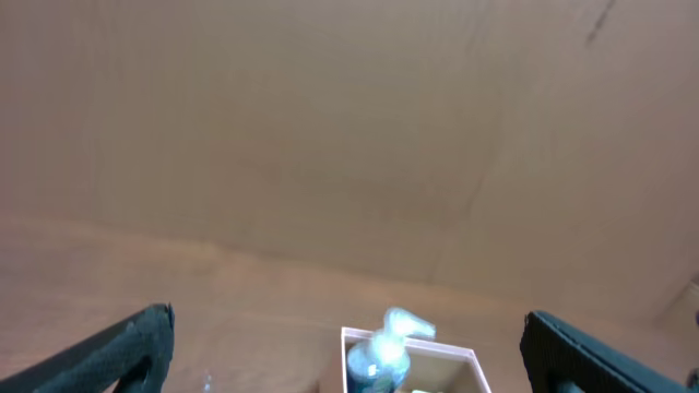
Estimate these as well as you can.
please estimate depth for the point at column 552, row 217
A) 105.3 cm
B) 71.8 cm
B
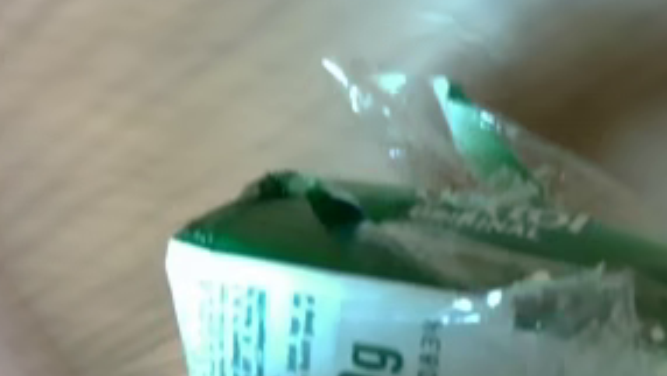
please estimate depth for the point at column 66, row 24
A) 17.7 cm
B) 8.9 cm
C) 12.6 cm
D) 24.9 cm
A
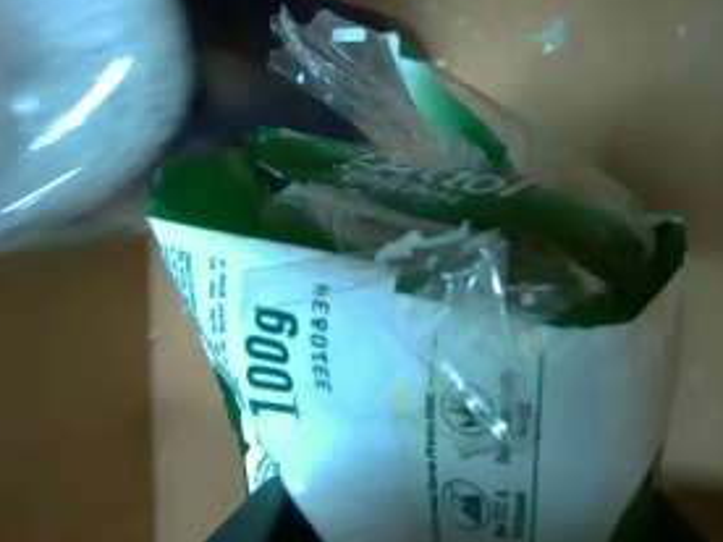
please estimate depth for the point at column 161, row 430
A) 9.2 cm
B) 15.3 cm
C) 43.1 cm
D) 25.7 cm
D
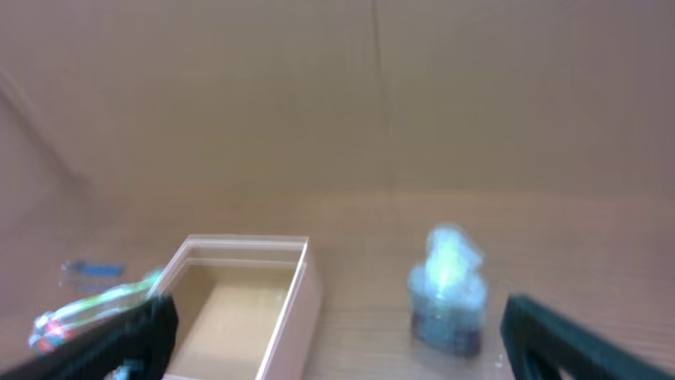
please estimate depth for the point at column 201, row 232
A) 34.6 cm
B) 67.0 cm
B
